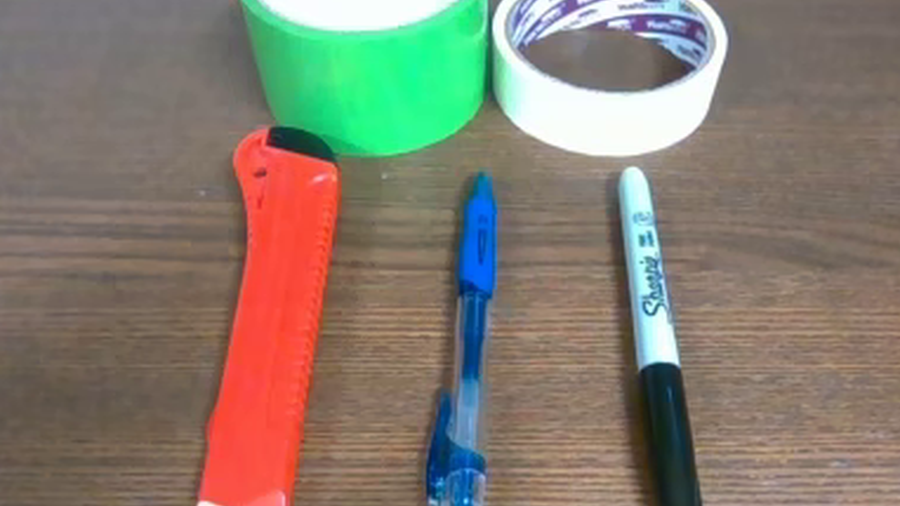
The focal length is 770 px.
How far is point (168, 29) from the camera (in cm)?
33.3
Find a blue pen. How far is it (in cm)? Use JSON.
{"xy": [453, 462], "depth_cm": 20.8}
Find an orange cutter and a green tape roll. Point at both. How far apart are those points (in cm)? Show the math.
Orange cutter: at (286, 161), depth ≈ 26.2 cm
Green tape roll: at (375, 81), depth ≈ 26.1 cm
Gap in the image plane ≈ 4.1 cm
Depth gap = 26.2 − 26.1 = 0.1 cm
Distance = √(gap in the image plane² + depth gap²) = √(4.1² + 0.1²) = 4.1 cm
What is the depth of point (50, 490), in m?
0.209
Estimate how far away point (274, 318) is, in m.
0.230
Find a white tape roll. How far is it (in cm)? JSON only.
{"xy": [599, 123], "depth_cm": 27.8}
